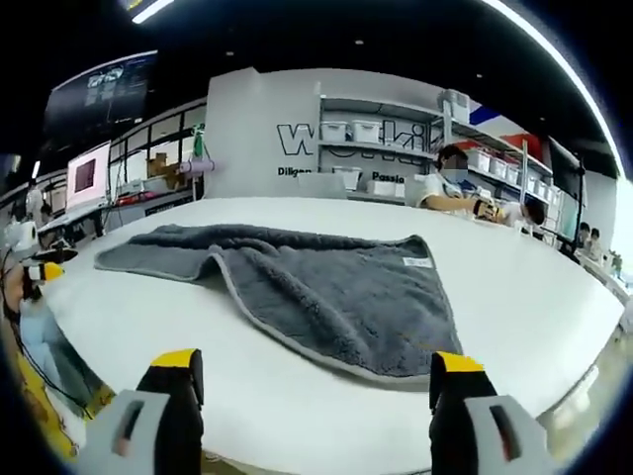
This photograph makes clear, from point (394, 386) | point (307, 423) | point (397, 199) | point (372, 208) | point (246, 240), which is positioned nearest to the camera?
point (307, 423)

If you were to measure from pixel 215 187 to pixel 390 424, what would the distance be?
313.7 centimetres

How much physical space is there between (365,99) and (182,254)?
93.60 inches

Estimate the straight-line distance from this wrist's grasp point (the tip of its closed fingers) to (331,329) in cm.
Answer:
4.9

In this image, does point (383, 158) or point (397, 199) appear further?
point (383, 158)

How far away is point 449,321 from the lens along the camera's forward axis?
185 millimetres

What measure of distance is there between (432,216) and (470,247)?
475mm

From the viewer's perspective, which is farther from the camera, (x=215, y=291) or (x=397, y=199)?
(x=397, y=199)

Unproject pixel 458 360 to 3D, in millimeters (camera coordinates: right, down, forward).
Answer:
(67, 51, 73)

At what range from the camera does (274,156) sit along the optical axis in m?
2.564

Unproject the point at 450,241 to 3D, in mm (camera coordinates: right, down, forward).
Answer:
(383, -33, 511)

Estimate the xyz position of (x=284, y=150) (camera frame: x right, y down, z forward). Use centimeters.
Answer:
(-45.1, -138.6, 253.9)

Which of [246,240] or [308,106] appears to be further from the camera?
[308,106]

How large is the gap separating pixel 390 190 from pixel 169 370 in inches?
94.39

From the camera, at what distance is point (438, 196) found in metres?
1.247

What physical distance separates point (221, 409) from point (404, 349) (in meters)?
0.159

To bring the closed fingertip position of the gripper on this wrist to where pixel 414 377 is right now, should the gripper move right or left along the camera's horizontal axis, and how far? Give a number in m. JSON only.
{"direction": "right", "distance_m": 0.067}

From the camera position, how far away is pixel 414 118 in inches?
83.49

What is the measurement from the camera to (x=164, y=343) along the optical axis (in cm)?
15.2

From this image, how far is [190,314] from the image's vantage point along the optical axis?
0.202 metres

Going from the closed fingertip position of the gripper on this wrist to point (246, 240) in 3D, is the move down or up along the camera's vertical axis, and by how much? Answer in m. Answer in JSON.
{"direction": "up", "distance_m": 0.078}

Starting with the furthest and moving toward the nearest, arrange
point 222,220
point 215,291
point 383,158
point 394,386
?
point 383,158, point 222,220, point 215,291, point 394,386

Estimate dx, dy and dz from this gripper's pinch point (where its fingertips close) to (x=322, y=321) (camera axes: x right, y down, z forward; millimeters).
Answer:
(-6, 7, 57)

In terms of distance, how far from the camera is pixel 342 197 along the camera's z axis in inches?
69.22

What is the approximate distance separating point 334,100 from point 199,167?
5.760 ft

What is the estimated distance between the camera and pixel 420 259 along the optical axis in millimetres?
343

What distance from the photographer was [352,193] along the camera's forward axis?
2101 millimetres
